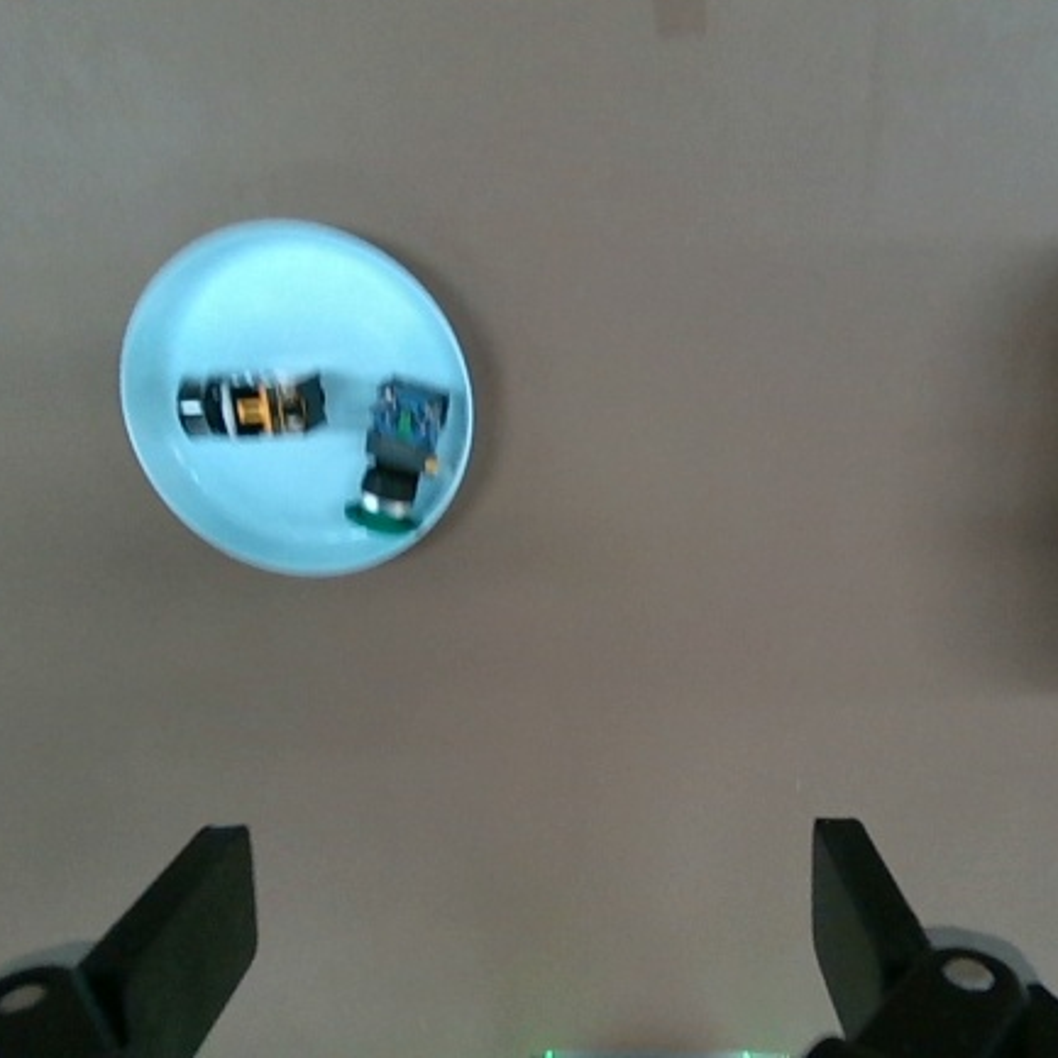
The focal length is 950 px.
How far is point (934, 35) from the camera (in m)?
0.44
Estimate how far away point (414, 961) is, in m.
0.61
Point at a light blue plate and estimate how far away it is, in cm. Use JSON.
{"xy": [274, 294], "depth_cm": 49.0}
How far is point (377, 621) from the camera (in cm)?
54.4
